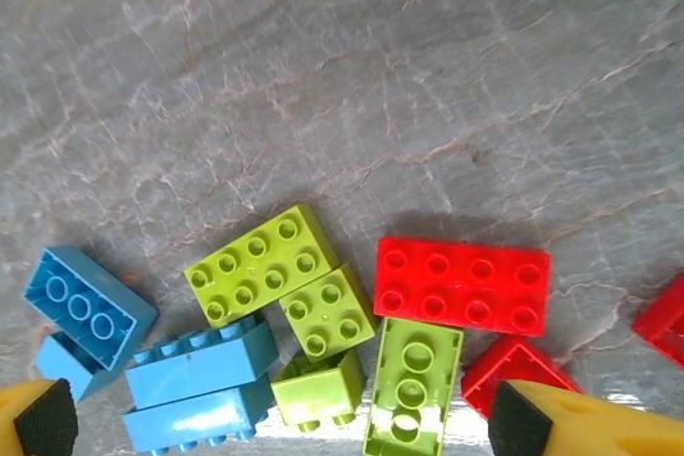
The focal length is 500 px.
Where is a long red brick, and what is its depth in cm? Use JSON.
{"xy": [463, 283], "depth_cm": 19.3}
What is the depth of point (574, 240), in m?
0.198
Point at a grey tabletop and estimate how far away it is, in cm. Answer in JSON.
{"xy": [249, 65], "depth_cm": 23.7}
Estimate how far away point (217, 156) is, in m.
0.245
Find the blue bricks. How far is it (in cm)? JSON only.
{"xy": [197, 381], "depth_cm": 22.0}
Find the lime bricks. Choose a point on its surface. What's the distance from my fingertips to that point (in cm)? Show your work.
Where the fingertips would meet: pixel (281, 403), depth ≈ 9.3 cm
Lime bricks: pixel (260, 264), depth ≈ 22.0 cm
Forward = object depth − fingertip depth = 22.0 − 9.3 = 12.7 cm
Right of the fingertips ≈ -0.9 cm
Down from the fingertips ≈ -1.3 cm
Straight-line distance = √(forward² + right² + down²) = √(12.7² + (-0.9)² + (-1.3)²) = 12.8 cm
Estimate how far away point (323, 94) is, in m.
0.227
